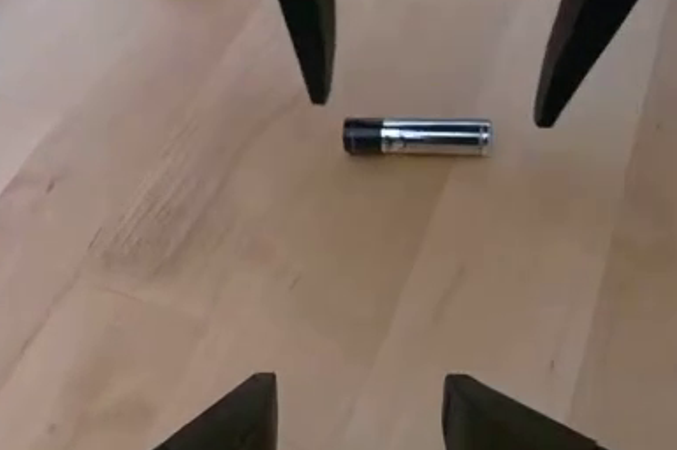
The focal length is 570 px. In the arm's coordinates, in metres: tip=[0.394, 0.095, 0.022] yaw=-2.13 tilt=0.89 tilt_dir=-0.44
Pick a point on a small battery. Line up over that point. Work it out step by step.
Small battery: pixel (449, 137)
Going straight down, the gripper lands at: (381, 436)
Error right in the picture ≈ 0.025 m
Error up in the picture ≈ 0.086 m
Picture right, in the arm's axes = (cos(yaw), sin(yaw)) = (cos(-2.13), sin(-2.13)) = (-0.531, -0.848)
Picture up, in the arm's axes = (-sin(yaw), cos(yaw)) = (0.848, -0.531)
Move = error right · picture right + error up · picture up = 0.025 · (-0.531, -0.848) + 0.086 · (0.848, -0.531) = (0.060, -0.067) m
Goal = tip + move = (0.394, 0.095) + (0.060, -0.067) = (0.454, 0.028) m
Length of the move = √(0.060² + (-0.067)²) = 0.090 m
Already lined up (within 0.02 m)? 0.090 ≥ 0.02, so no
